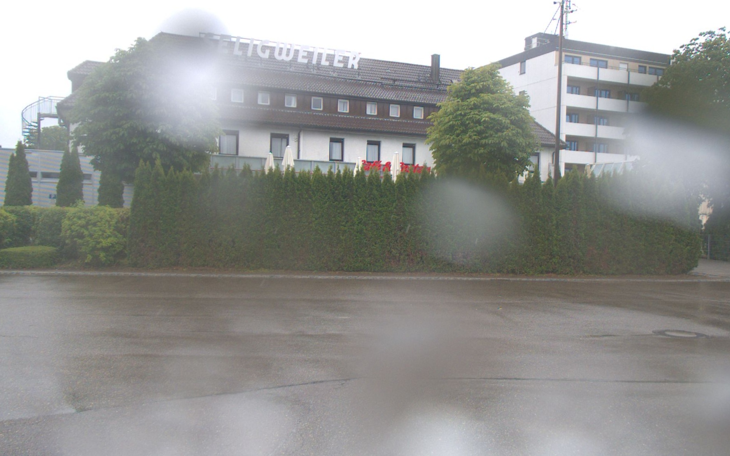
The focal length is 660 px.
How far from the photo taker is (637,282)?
2006 cm

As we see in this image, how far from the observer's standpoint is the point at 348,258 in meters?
19.6

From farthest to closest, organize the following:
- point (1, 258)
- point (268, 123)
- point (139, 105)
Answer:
point (268, 123)
point (139, 105)
point (1, 258)

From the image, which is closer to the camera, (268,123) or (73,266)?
(73,266)

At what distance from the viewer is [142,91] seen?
22.9 meters

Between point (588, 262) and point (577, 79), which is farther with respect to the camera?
point (577, 79)

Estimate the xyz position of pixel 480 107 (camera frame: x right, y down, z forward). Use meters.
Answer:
(3.91, -3.90, 22.27)

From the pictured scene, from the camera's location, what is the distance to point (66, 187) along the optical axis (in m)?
30.4

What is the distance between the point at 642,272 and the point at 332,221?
9593mm

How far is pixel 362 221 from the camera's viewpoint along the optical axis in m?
19.6

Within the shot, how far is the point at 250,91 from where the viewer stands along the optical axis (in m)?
41.4

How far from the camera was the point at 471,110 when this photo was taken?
22759mm

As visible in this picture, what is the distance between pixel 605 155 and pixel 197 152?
2181 inches

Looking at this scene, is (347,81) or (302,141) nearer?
(302,141)

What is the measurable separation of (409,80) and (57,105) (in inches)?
950

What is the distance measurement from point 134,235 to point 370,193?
22.9ft

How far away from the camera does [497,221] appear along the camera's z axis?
19.7 metres

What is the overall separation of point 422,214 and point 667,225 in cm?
751

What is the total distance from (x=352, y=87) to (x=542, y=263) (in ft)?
92.4

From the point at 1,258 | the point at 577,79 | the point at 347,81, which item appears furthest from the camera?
the point at 577,79

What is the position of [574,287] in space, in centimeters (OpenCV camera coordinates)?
(634, 172, 1995)

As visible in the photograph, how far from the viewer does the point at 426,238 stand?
19.7 m

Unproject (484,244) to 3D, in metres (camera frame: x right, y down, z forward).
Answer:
(3.57, 0.46, 19.74)
